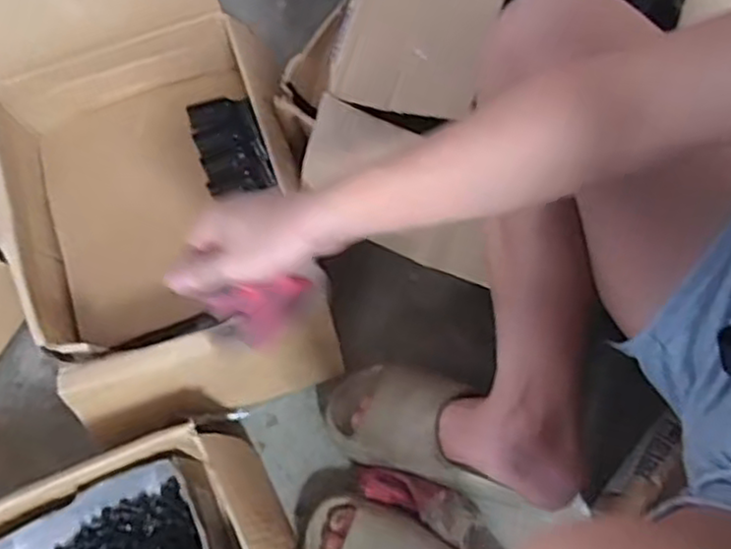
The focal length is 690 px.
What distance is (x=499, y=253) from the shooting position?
1.905ft

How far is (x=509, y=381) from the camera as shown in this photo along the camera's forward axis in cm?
61.0

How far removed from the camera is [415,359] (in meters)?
0.797

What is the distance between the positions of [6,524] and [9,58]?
46.8cm

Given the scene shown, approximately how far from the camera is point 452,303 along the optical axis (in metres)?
0.819

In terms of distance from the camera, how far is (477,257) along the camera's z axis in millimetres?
711

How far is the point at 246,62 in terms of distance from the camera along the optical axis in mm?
776

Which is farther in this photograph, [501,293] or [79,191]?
[79,191]

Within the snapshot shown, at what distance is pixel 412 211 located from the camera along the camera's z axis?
1.547ft

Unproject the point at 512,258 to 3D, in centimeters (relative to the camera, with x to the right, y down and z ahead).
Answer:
(12.6, -1.5, 58.0)

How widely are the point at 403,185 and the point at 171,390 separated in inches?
14.53

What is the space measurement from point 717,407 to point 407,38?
0.414m

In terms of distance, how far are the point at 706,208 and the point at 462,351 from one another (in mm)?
343

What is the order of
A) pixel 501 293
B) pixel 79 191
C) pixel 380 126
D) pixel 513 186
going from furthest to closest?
pixel 79 191 → pixel 380 126 → pixel 501 293 → pixel 513 186

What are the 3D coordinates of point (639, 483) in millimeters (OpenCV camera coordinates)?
(257, 193, 641)

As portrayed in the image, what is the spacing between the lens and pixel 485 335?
80.8 cm

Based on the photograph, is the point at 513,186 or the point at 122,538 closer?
the point at 513,186

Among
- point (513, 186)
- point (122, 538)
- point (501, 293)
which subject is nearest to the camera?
point (513, 186)

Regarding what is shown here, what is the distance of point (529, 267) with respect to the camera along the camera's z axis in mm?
578

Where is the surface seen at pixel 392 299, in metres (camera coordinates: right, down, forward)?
(0.034, 0.028, 0.814)

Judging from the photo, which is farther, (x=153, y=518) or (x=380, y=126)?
(x=153, y=518)

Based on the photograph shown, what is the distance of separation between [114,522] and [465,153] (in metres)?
0.542

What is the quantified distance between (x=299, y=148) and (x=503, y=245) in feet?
1.013
